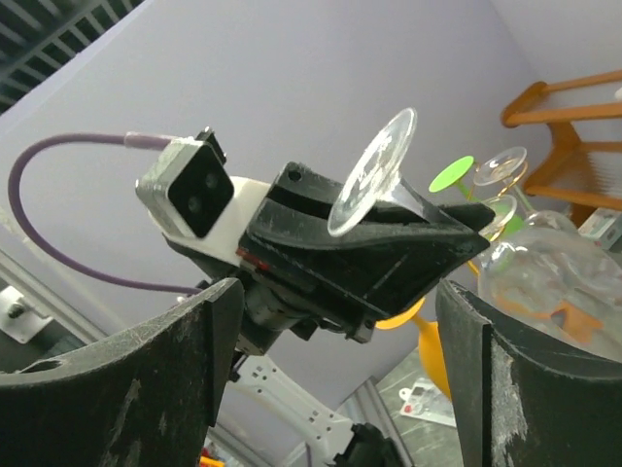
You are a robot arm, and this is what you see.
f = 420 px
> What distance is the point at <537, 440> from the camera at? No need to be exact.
It's roughly 6 cm from the lens.
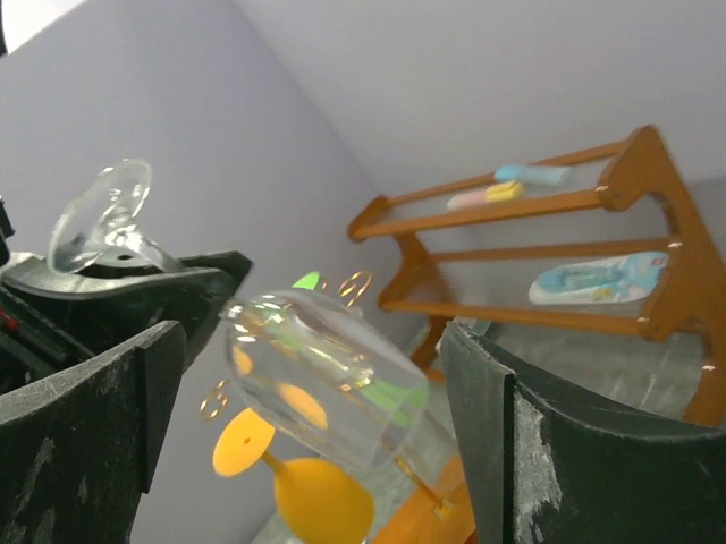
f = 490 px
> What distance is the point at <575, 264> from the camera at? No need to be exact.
It's roughly 63 cm from the lens.
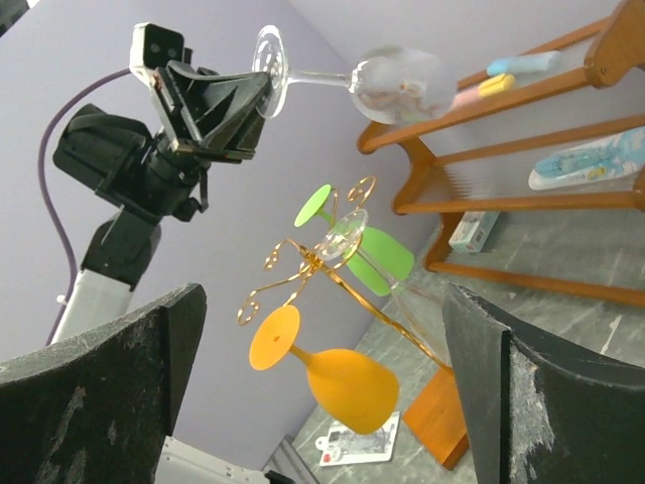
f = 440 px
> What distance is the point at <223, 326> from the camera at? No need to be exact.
It's roughly 87 cm from the lens.
